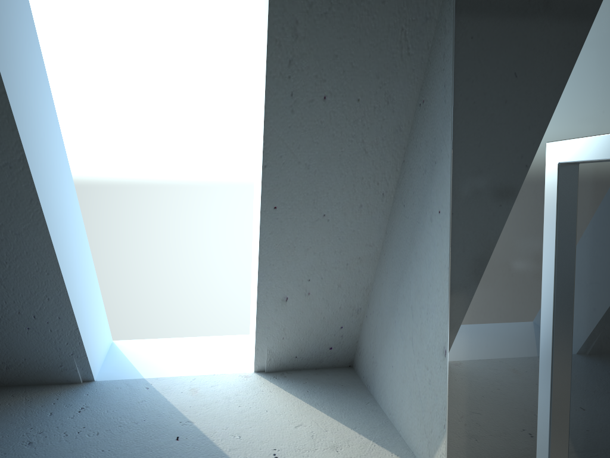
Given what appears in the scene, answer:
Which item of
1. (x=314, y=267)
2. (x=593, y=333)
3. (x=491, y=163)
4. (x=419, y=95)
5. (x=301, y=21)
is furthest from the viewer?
(x=314, y=267)

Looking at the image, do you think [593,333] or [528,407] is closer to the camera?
[593,333]

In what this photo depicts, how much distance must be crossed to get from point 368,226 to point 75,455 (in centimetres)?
117

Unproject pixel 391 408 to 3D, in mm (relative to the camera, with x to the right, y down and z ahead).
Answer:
(297, 612, 1807)

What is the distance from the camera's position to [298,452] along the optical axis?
1.61 m

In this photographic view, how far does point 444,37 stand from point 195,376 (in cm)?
166

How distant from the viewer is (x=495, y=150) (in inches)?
42.8

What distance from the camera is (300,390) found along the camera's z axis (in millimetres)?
2092

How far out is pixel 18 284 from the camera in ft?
5.90

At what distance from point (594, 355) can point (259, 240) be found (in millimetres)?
1172

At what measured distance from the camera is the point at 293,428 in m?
1.77

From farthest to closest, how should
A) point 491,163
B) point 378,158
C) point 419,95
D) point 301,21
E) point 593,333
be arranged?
point 378,158 > point 419,95 > point 301,21 > point 491,163 > point 593,333

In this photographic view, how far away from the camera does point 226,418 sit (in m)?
1.84

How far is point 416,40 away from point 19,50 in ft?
3.54

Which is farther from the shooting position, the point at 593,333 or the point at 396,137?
the point at 396,137

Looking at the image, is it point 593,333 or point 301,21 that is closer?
point 593,333

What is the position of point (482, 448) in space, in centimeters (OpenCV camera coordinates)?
(39, 48, 117)

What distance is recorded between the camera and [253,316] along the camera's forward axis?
7.46ft

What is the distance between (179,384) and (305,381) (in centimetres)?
52

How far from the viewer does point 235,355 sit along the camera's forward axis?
8.02ft

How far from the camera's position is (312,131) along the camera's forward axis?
5.06ft

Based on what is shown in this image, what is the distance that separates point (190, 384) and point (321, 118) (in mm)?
1261

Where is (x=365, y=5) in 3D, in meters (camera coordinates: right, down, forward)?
(0.15, -0.56, 1.32)
